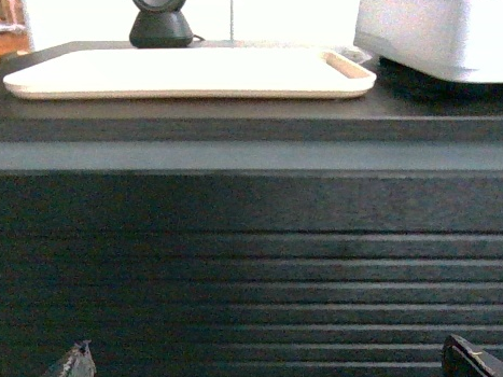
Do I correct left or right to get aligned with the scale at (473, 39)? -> right
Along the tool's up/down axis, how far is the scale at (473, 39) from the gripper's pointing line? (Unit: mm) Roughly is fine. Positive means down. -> -46
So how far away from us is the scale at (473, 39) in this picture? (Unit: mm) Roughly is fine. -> 298
